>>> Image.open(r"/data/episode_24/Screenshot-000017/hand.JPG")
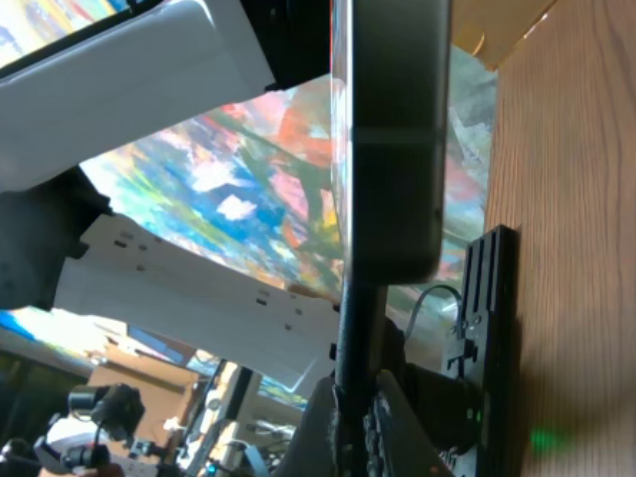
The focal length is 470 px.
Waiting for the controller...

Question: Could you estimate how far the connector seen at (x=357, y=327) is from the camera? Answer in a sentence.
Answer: Seen from the camera, the connector seen at (x=357, y=327) lies at a depth of 8.2 centimeters.

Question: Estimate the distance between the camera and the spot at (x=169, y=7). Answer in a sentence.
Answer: The depth of the spot at (x=169, y=7) is 21.9 centimeters.

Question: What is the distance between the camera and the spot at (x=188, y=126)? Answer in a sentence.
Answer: Measured from the camera, the spot at (x=188, y=126) is 112.5 centimeters away.

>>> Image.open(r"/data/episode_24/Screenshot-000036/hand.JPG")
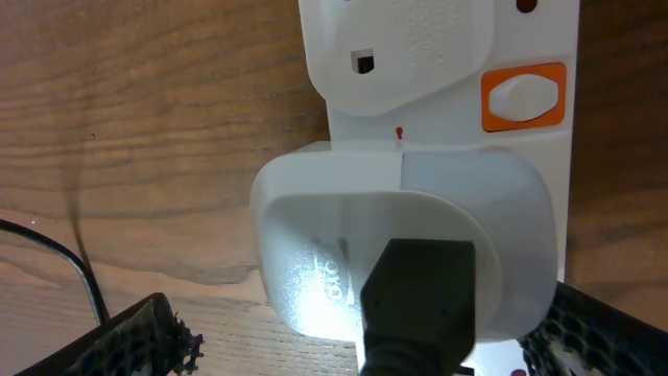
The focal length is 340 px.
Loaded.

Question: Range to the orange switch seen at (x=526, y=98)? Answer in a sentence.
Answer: The camera's distance to the orange switch seen at (x=526, y=98) comes out to 8.6 centimeters.

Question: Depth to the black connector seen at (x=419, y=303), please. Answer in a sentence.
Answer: The range from the camera to the black connector seen at (x=419, y=303) is 4.7 centimeters.

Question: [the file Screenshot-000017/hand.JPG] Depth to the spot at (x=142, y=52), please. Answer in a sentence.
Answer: The spot at (x=142, y=52) is at a depth of 22.9 centimeters.

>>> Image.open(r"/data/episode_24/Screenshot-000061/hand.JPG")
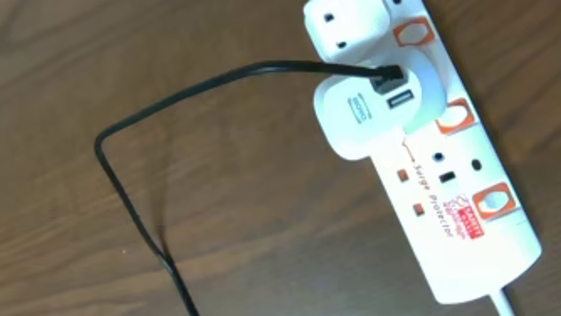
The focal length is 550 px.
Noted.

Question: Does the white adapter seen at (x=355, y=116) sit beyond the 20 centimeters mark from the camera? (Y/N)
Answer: Y

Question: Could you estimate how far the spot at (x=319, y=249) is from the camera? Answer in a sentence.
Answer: The range from the camera to the spot at (x=319, y=249) is 37.7 centimeters.

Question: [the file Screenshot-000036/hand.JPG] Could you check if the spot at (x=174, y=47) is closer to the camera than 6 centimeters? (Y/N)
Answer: N

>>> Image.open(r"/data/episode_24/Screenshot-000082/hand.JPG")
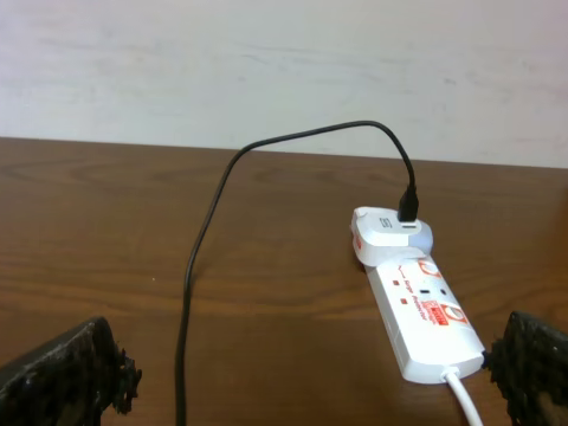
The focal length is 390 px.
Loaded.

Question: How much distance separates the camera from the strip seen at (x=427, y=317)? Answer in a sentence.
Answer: The strip seen at (x=427, y=317) appears at a camera distance of 29.1 centimeters.

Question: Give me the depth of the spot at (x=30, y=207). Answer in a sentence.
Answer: The spot at (x=30, y=207) appears at a camera distance of 43.7 centimeters.

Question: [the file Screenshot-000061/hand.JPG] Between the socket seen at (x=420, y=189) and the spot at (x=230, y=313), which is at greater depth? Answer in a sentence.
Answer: Seen from the camera, of the socket seen at (x=420, y=189) and the spot at (x=230, y=313) the further one is the spot at (x=230, y=313).

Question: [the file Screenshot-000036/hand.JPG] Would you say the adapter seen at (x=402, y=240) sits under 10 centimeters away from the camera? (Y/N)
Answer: Y

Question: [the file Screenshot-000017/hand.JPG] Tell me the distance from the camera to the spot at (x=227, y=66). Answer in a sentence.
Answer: The distance between the lens and the spot at (x=227, y=66) is 23.0 centimeters.

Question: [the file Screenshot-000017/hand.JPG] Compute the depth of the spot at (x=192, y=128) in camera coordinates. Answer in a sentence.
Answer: The camera sees the spot at (x=192, y=128) at a depth of 112.5 centimeters.

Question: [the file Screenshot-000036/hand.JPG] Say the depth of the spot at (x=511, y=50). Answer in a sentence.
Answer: The picture puts the spot at (x=511, y=50) at a depth of 8.3 centimeters.

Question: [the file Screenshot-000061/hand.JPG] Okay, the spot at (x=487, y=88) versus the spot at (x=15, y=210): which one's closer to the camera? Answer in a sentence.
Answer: Looking at the spot at (x=487, y=88) and the spot at (x=15, y=210), what sits nearer the lens is the spot at (x=487, y=88).

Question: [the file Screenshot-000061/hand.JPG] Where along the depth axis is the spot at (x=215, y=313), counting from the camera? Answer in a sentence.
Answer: From where the picture was taken, the spot at (x=215, y=313) is about 39.5 centimeters away.

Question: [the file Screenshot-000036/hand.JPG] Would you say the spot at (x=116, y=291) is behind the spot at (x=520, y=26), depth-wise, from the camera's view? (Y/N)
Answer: Y

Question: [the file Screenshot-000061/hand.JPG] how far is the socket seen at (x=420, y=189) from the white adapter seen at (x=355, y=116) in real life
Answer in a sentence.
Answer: In the real scene, the white adapter seen at (x=355, y=116) and the socket seen at (x=420, y=189) are separated by 6.1 centimeters, point to point.

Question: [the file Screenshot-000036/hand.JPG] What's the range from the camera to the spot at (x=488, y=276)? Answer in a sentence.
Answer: The spot at (x=488, y=276) lies at roughly 6.6 centimeters from the camera.

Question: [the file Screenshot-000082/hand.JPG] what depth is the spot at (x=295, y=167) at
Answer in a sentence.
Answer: The scene depth at the spot at (x=295, y=167) is 56.6 centimeters.

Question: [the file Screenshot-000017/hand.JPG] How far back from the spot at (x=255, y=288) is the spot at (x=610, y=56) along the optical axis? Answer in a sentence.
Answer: The extra depth of the spot at (x=610, y=56) over the spot at (x=255, y=288) is 10.3 centimeters.

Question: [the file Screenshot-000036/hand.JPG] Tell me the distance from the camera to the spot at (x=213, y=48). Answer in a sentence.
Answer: Looking through the camera, the spot at (x=213, y=48) is about 13.8 centimeters away.

